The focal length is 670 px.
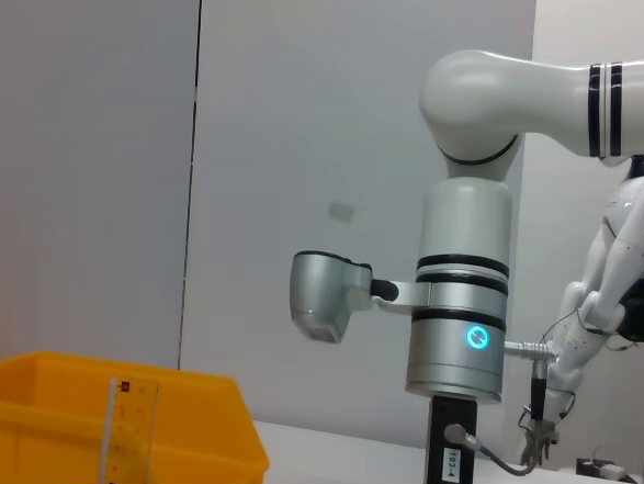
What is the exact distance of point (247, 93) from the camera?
2.696 ft

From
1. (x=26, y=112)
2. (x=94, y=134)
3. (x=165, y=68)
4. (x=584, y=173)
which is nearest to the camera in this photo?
(x=26, y=112)

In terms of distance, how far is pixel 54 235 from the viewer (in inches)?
23.95

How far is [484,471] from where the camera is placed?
0.700 m

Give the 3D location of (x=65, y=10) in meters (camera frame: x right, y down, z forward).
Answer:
(-0.231, -0.209, 0.605)

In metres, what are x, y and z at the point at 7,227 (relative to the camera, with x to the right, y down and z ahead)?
(-0.260, -0.012, 0.552)

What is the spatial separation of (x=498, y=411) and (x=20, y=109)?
0.586 meters

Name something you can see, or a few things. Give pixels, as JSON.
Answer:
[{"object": "clear ruler", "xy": [130, 437]}]

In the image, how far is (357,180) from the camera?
2.615ft

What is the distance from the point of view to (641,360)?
89.39 inches

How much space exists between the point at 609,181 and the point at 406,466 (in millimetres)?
1973

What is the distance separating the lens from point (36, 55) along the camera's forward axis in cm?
57.3

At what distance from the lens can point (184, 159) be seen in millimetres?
829

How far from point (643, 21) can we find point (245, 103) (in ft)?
6.832

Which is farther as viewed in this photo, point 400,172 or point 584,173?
point 584,173

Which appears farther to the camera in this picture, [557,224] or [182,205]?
[557,224]

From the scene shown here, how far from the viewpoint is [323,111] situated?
0.803 m

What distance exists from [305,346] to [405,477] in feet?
0.689
